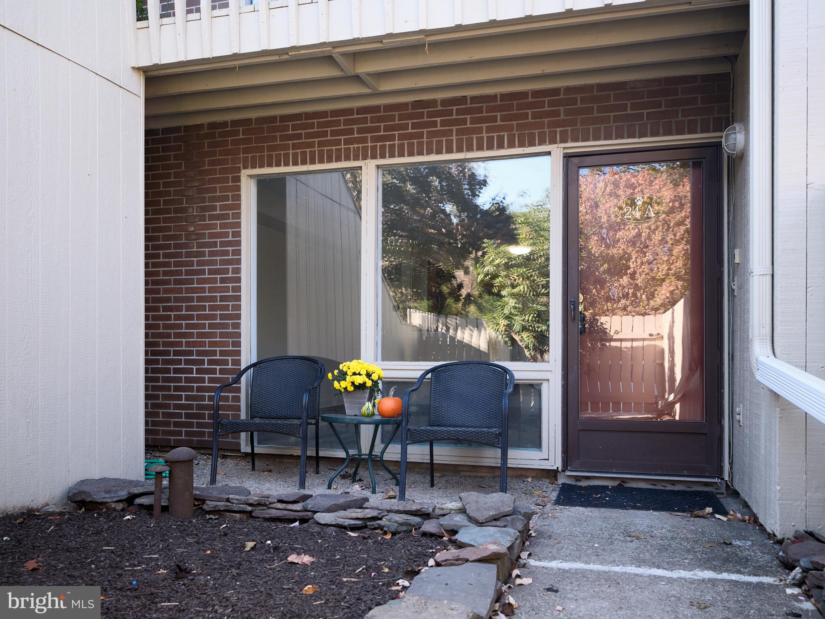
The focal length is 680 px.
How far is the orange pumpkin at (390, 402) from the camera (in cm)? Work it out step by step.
Edge pixels: (394, 386), (394, 417)
True span ≈ 19.7 cm
Apparent span = 417 - 386 = 31 px
Distance from the camera = focal length · true span / apparent span = 680 · 19.7 / 31 = 432.1 cm
